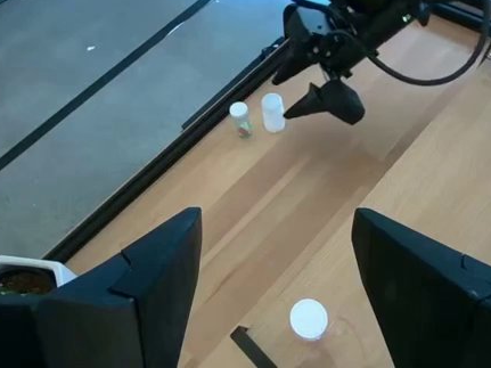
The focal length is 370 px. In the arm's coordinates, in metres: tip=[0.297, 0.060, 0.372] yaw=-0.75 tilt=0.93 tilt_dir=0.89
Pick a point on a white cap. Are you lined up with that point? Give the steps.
White cap: pixel (309, 315)
Going straight down, the gripper lands at: (282, 342)
Offset right in the picture ~ 0.019 m
Offset up in the picture ~ 0.009 m
Picture right, in the arm's axes = (cos(yaw), sin(yaw)) = (cos(-0.75), sin(-0.75)) = (0.732, -0.682)
Picture up, in the arm's axes = (-sin(yaw), cos(yaw)) = (0.682, 0.732)
Move = offset right * picture right + offset up * picture up = 0.019 * (0.732, -0.682) + 0.009 * (0.682, 0.732) = (0.020, -0.006) m
New position = tip + move = (0.297, 0.060) + (0.020, -0.006) = (0.317, 0.054) m
Length of the move = sqrt(0.020**2 + (-0.006)**2) = 0.021 m
Lined up (within 0.02 m)? 0.021 >= 0.02, so no
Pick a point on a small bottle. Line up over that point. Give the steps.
Small bottle: pixel (273, 107)
Going straight down, the gripper lands at: (282, 342)
Offset right in the picture ~ 0.004 m
Offset up in the picture ~ 0.325 m
Picture right, in the arm's axes = (cos(yaw), sin(yaw)) = (cos(-0.75), sin(-0.75)) = (0.732, -0.682)
Picture up, in the arm's axes = (-sin(yaw), cos(yaw)) = (0.682, 0.732)
Move = offset right * picture right + offset up * picture up = 0.004 * (0.732, -0.682) + 0.325 * (0.682, 0.732) = (0.225, 0.235) m
New position = tip + move = (0.297, 0.060) + (0.225, 0.235) = (0.522, 0.295) m
Length of the move = sqrt(0.225**2 + 0.235**2) = 0.325 m
Lined up before the move (within 0.02 m)? 0.325 >= 0.02, so no
